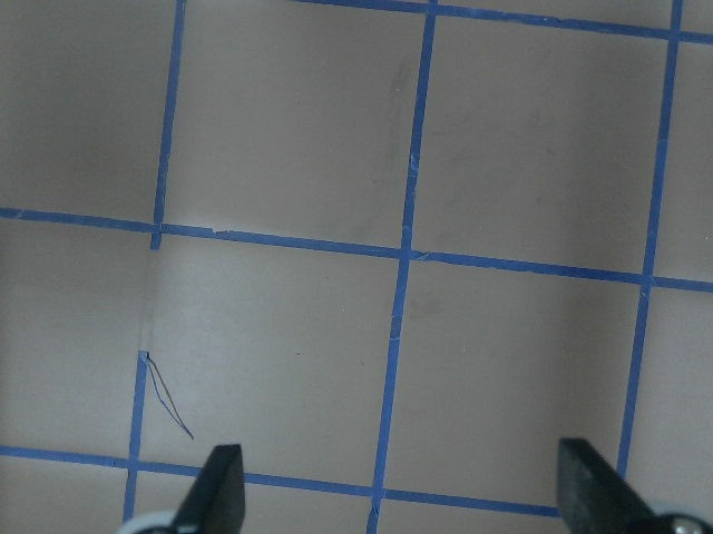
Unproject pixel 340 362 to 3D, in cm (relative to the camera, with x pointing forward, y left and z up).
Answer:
(51.4, 1.8, -9.5)

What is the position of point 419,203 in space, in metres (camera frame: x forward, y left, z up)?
(0.509, -0.060, 0.063)

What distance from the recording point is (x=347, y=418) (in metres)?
0.516

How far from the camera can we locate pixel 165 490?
52.0 centimetres

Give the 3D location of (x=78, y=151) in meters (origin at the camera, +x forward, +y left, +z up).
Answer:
(0.513, 0.278, 0.114)

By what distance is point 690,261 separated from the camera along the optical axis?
1.664 feet

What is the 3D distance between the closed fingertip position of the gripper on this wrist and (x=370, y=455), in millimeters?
379

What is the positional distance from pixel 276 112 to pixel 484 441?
38.4cm

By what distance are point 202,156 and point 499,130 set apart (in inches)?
11.53

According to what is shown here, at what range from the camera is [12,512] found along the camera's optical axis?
20.58 inches

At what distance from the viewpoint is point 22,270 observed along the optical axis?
1.695ft

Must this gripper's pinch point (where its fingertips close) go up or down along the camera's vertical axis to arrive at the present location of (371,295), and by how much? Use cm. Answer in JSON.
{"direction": "up", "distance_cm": 3.0}

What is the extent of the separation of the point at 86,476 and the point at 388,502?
30.5cm

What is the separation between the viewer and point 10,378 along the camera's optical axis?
1.704ft

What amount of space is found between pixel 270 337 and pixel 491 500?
0.274 metres

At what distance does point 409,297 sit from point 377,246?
0.060 m

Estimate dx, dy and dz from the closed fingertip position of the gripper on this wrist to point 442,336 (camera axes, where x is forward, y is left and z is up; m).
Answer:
(0.352, -0.071, -0.011)

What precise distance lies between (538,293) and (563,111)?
0.179 metres

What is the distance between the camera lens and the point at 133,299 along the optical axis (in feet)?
1.692

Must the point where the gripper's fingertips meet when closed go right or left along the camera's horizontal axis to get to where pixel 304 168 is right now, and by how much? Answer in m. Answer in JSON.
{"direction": "left", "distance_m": 0.065}

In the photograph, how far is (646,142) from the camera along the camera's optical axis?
19.87 inches

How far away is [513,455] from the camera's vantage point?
514mm
